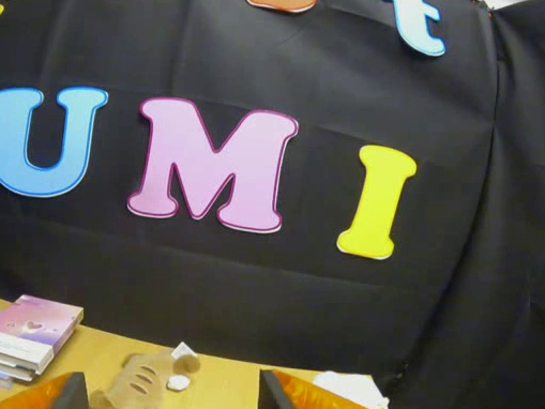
How far from the camera would you say the tan clog-style shoe at (134, 385) is? (in m)
=> 0.46
If I'm looking through this camera, how far away is the point at (44, 303)? (in m)
=> 0.59
Guess how far the point at (289, 274) is from the lens. (in m)
=> 0.79
What's the length of the vector from the tan clog-style shoe at (134, 385) to the point at (4, 147)? (in m)
=> 0.72
Camera distance of the point at (237, 88)? (in m)
=> 0.73
distance from camera to the point at (259, 77)? (in m)
=> 0.73
Tell me the depth offset from the point at (24, 297) to the point at (348, 106). (in m)
=> 0.17
Estimate depth: the point at (4, 147). (in m)
=> 0.68
